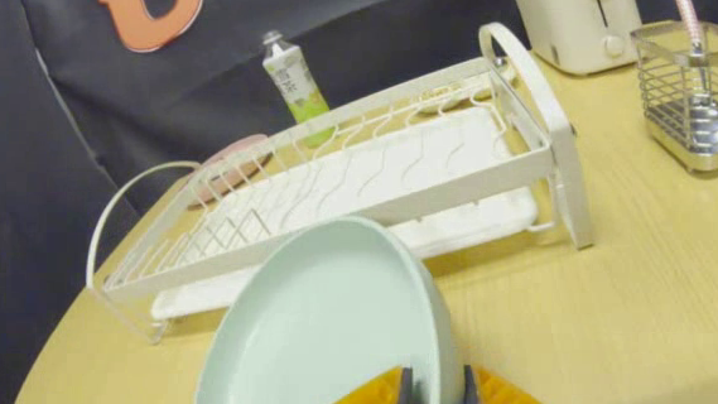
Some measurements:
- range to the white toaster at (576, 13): 41.3 centimeters
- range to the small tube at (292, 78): 57.9 centimeters
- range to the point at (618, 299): 18.0 centimeters
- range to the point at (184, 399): 27.1 centimeters
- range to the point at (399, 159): 44.2 centimeters
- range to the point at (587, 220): 21.4 centimeters
